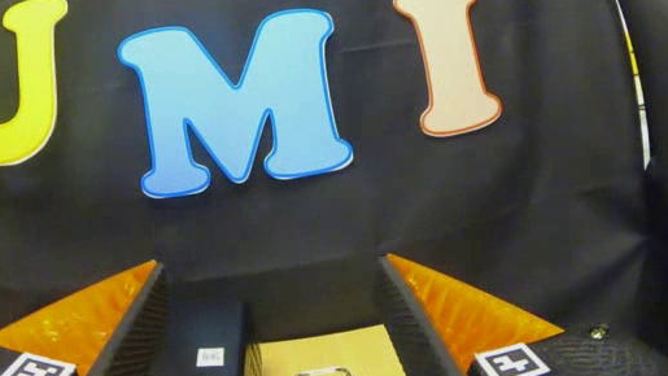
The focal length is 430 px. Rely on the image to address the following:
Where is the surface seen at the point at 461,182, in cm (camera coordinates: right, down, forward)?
(22.7, -0.3, 72.2)

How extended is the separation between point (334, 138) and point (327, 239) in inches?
7.49

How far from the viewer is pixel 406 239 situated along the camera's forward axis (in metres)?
0.72

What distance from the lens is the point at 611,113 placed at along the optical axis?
0.71m

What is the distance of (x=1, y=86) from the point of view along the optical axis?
1.672 ft

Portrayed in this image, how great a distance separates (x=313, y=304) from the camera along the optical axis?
2.317 ft

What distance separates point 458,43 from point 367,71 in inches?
7.22

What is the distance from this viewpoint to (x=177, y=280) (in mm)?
649

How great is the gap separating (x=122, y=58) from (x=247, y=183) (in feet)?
0.99

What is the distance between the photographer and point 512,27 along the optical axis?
687 millimetres

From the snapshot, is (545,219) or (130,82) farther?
(545,219)

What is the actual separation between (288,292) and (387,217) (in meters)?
0.22

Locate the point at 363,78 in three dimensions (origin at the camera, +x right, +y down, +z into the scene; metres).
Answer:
(0.052, -0.200, 0.655)

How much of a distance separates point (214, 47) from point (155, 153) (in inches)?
8.42

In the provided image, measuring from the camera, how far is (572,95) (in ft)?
2.29

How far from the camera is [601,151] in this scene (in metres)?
0.72

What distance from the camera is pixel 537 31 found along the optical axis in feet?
2.24

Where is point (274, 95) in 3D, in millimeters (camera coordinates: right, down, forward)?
(-92, -164, 627)

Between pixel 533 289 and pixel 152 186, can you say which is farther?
pixel 533 289

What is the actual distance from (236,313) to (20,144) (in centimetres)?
45.9
